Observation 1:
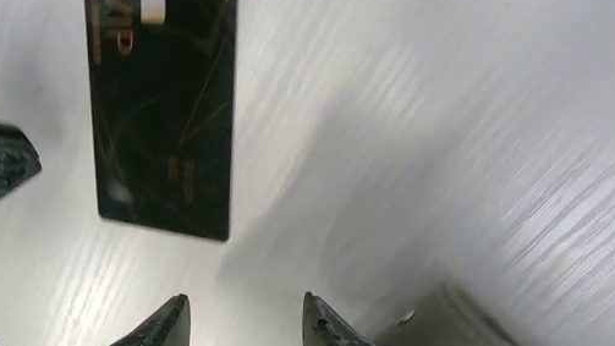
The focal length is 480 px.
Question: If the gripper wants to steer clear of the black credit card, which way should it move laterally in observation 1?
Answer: right

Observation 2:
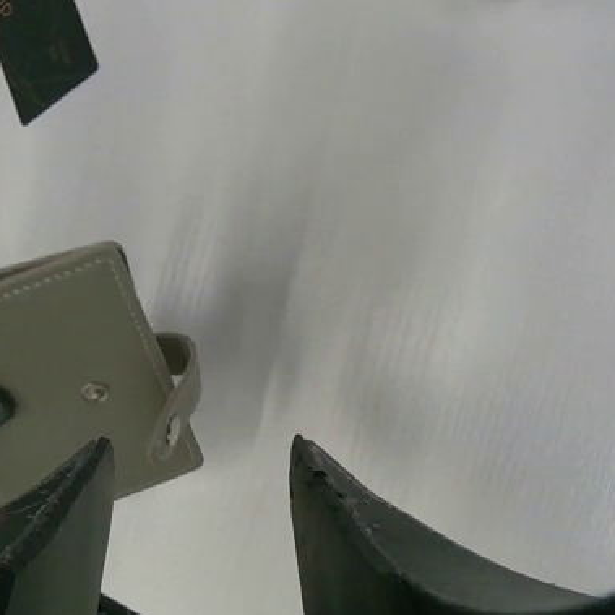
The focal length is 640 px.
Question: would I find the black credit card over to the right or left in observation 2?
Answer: left

